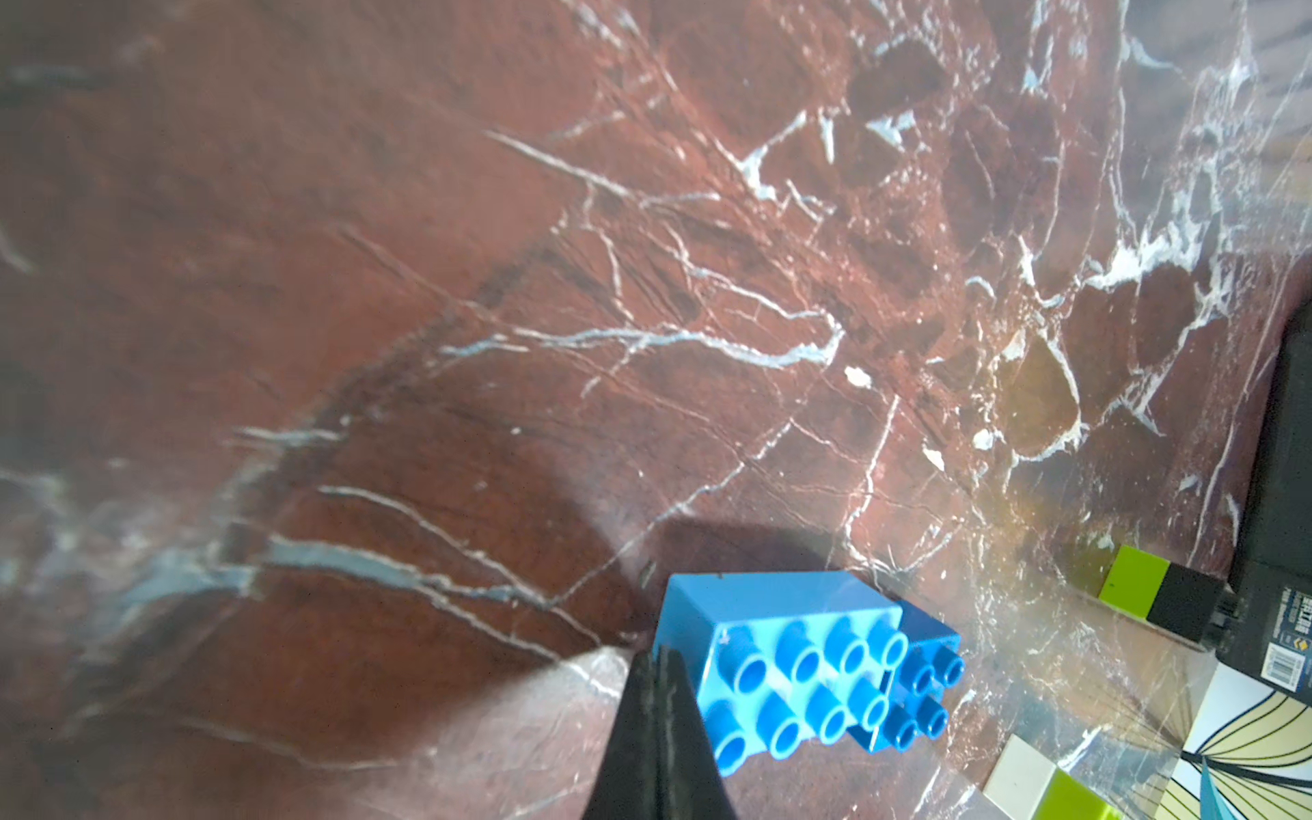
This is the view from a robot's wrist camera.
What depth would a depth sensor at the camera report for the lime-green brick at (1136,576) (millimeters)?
245 millimeters
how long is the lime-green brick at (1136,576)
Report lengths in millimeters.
32 millimeters
